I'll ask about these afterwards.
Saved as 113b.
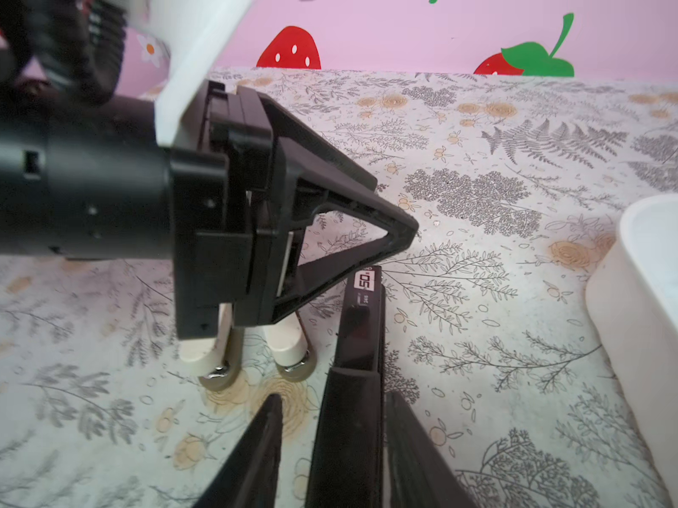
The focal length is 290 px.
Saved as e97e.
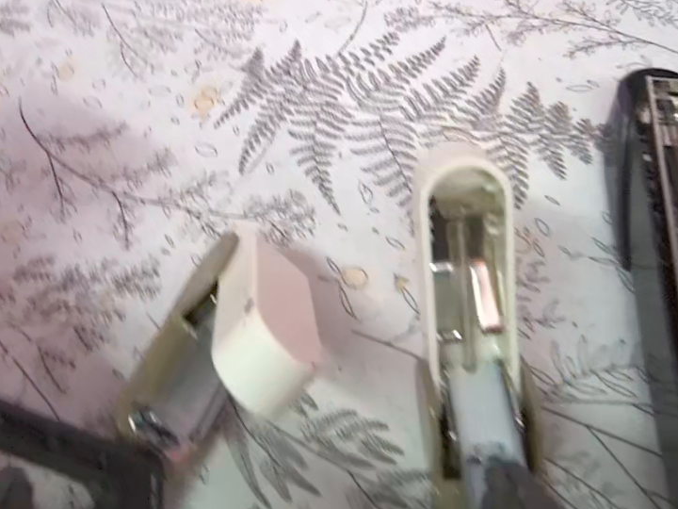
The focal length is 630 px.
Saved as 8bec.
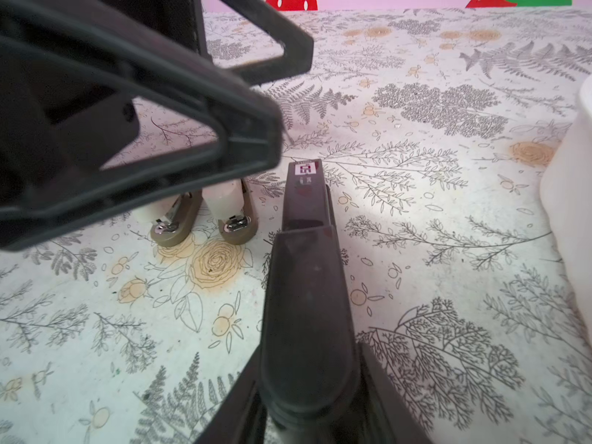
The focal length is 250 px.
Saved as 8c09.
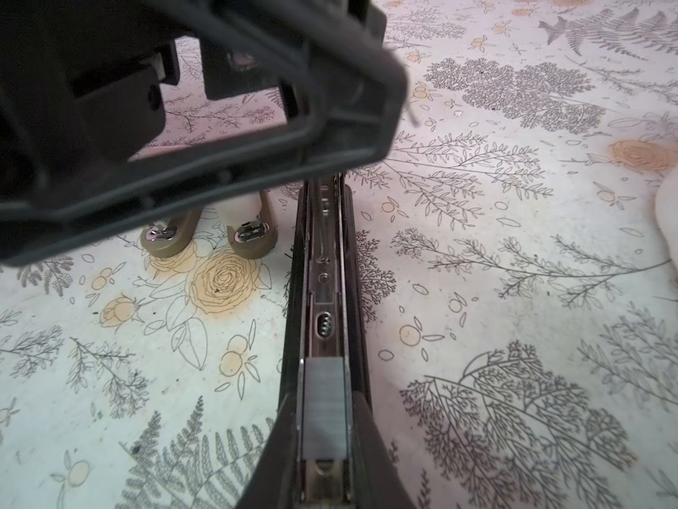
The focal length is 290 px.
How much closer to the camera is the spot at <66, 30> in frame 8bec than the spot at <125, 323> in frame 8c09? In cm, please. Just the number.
9.7

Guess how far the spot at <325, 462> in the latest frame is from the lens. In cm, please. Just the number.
7.5

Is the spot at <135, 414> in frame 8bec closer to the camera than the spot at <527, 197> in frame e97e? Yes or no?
Yes

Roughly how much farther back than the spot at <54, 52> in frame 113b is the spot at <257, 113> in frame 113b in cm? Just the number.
4.4

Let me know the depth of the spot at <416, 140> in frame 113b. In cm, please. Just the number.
36.2

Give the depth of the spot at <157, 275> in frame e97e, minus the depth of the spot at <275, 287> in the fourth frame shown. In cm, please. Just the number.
7.9

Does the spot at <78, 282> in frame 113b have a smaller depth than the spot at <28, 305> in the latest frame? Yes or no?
No

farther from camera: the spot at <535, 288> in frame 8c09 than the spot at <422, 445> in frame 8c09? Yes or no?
Yes

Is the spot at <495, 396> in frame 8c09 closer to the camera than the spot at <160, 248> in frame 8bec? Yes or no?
Yes

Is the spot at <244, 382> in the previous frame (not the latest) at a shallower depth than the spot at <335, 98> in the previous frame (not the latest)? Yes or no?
Yes

